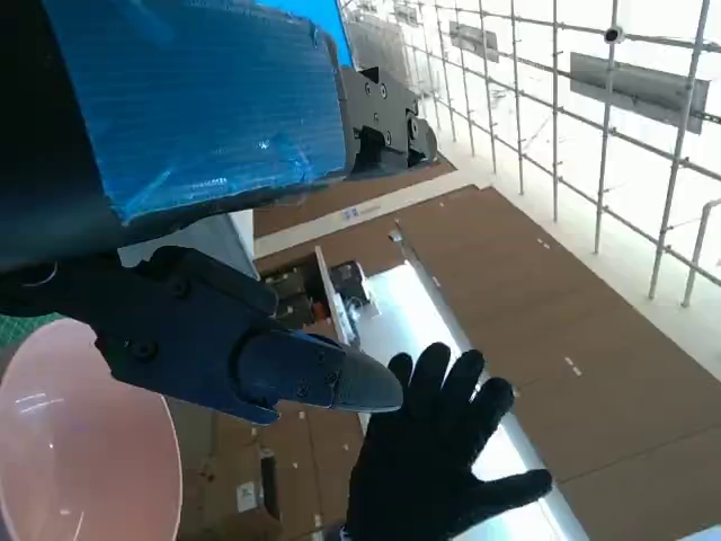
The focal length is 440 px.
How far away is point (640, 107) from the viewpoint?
293.1 centimetres

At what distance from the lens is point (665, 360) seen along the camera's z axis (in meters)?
2.204

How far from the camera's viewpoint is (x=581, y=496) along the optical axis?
1.841 metres

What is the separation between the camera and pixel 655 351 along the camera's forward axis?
2.255 meters

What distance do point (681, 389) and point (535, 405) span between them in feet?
2.183

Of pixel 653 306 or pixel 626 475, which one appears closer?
pixel 626 475

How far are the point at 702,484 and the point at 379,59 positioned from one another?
5332 millimetres

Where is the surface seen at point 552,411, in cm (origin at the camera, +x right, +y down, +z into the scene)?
(94.7, 67.8, 215.0)

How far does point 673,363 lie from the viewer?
2184 millimetres

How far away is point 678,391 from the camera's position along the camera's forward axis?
81.43 inches

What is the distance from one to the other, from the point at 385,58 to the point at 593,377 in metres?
4.737

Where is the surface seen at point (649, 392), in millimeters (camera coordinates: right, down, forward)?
(1392, 572, 2097)

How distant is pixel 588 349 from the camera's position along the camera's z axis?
235.5 centimetres

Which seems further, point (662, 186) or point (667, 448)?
point (662, 186)

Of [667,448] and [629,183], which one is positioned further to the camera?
[629,183]

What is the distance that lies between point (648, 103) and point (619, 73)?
0.330 meters

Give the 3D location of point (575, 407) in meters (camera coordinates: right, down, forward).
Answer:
(1.051, 0.652, 2.135)

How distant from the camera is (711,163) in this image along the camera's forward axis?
2.579 metres

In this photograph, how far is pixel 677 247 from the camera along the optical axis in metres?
2.841

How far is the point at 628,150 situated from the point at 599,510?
2455 millimetres

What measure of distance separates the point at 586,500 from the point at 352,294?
1975 mm
